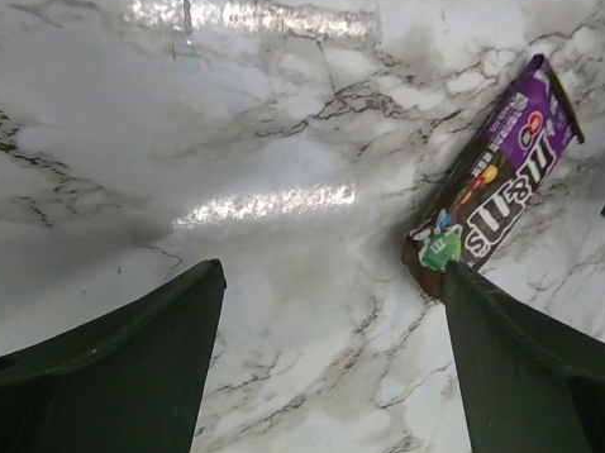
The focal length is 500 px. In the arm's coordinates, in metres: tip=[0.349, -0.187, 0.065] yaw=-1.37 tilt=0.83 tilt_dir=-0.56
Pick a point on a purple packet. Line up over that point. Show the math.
Purple packet: pixel (517, 149)
Going straight down, the gripper lands at: (258, 229)
Error right in the picture ≈ 0.126 m
Error up in the picture ≈ 0.019 m
Picture right, in the arm's axes = (cos(yaw), sin(yaw)) = (cos(-1.37), sin(-1.37)) = (0.199, -0.980)
Picture up, in the arm's axes = (-sin(yaw), cos(yaw)) = (0.980, 0.199)
Move = error right · picture right + error up · picture up = 0.126 · (0.199, -0.980) + 0.019 · (0.980, 0.199) = (0.044, -0.120) m
New position = tip + move = (0.349, -0.187) + (0.044, -0.120) = (0.393, -0.307) m
Distance to move = √(0.044² + (-0.120)²) = 0.128 m
Lined up before moving (within 0.02 m)? 0.128 ≥ 0.02, so no
